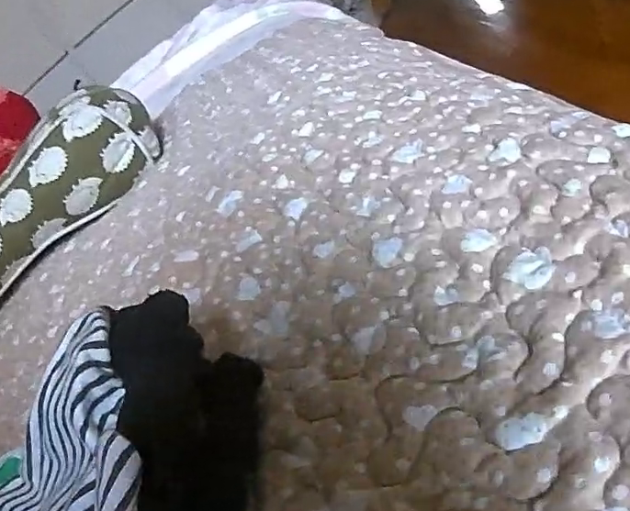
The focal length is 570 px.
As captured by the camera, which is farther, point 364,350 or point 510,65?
point 510,65

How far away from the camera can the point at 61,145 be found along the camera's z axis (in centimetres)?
47.0

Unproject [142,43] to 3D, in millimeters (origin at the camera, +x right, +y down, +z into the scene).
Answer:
(-634, -838, 1993)

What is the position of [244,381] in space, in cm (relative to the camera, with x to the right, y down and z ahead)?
(-2.3, 4.2, 18.4)

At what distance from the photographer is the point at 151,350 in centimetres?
15.5

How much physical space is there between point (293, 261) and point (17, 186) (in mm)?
363

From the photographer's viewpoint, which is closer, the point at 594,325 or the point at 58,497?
the point at 594,325

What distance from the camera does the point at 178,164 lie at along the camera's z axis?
17.77 inches

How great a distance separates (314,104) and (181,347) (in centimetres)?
22.4

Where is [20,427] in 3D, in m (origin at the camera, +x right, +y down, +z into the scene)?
(-0.175, 0.094, 0.291)

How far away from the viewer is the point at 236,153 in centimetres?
34.7

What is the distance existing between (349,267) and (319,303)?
18 millimetres

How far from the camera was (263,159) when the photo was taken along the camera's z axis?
0.311m

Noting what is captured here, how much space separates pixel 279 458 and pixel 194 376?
3.9cm

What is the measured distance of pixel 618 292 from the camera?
14.1 centimetres

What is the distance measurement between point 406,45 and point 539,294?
0.307 metres

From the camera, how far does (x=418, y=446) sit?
0.141 meters

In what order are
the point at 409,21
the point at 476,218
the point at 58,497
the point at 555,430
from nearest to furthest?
the point at 555,430 < the point at 58,497 < the point at 476,218 < the point at 409,21

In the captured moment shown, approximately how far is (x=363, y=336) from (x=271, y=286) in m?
0.060

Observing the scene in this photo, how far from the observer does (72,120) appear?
1.560 feet

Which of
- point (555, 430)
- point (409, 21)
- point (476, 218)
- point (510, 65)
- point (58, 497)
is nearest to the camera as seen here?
point (555, 430)

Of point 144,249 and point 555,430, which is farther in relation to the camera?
point 144,249

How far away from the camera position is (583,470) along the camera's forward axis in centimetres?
11.0
